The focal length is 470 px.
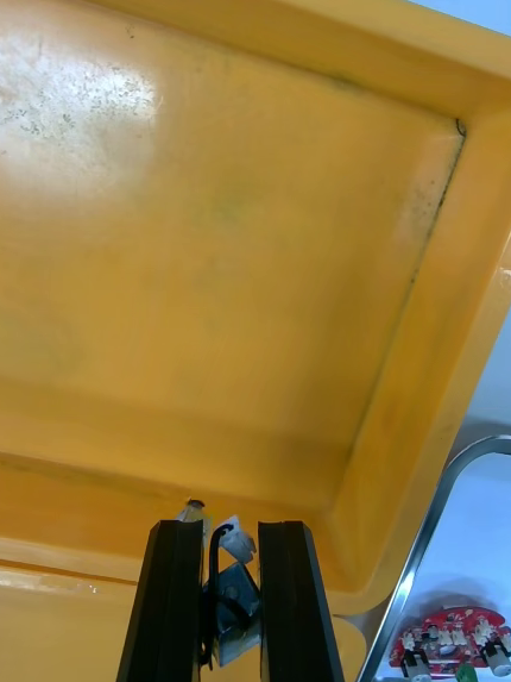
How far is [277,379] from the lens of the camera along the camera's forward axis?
0.302 meters

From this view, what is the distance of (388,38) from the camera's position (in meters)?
0.201

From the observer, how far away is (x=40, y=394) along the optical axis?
11.36 inches

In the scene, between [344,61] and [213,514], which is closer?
[344,61]

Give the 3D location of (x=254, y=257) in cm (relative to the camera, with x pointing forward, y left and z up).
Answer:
(27.6, 0.0, 5.0)

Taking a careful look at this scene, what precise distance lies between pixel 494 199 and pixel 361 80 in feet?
0.310

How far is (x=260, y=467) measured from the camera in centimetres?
32.1

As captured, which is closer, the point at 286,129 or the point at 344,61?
the point at 344,61

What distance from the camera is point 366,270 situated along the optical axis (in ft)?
0.940

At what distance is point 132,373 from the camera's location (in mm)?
291

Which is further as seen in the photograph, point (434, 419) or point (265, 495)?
point (265, 495)

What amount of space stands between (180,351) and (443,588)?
10.80 inches

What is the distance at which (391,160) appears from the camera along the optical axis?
0.880 feet

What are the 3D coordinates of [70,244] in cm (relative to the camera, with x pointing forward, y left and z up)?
(26.2, 10.6, 5.5)

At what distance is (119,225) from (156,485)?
171 millimetres

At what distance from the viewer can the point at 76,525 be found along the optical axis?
26.5 centimetres

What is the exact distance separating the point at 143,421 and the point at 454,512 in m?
0.232
